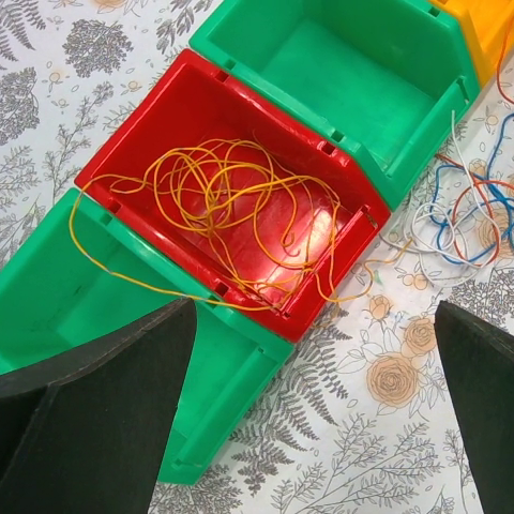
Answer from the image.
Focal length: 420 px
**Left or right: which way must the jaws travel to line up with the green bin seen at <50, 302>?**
For the green bin seen at <50, 302>, it's left.

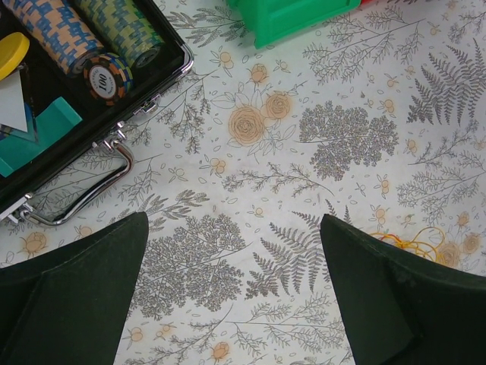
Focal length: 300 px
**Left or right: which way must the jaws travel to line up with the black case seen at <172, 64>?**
For the black case seen at <172, 64>, it's left.

